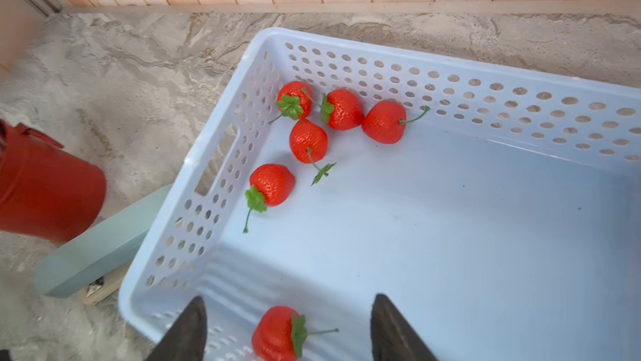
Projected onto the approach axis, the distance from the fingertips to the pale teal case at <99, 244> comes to 14.0 cm.
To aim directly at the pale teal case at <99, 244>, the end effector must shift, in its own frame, down.
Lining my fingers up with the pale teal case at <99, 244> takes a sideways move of 17.6 cm to the left.
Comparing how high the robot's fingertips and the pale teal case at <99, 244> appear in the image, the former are lower.
